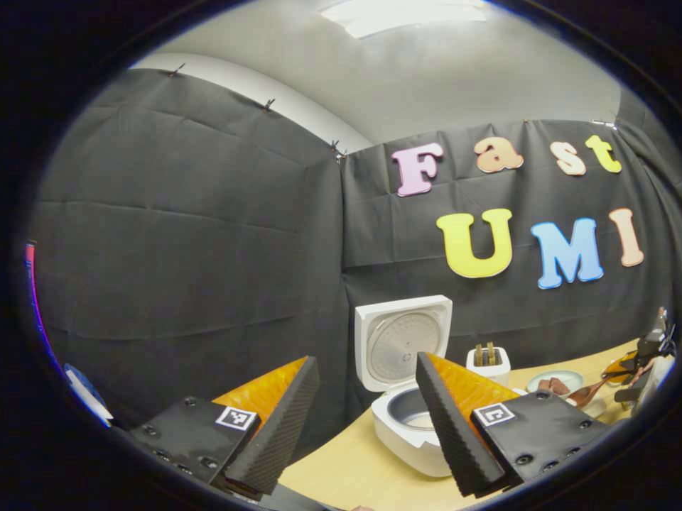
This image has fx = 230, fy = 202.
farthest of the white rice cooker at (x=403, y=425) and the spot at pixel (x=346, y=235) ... spot at pixel (x=346, y=235)
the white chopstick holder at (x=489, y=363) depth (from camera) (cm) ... 50.0
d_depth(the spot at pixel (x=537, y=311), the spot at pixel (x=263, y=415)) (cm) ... 56.5
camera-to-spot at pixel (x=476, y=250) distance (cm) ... 85.1
